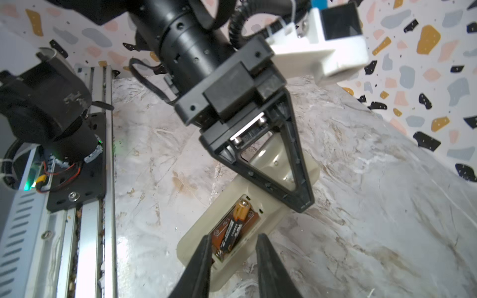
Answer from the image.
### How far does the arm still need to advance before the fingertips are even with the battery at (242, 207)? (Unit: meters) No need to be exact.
0.03 meters more.

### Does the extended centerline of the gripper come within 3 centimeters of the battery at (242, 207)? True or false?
True.

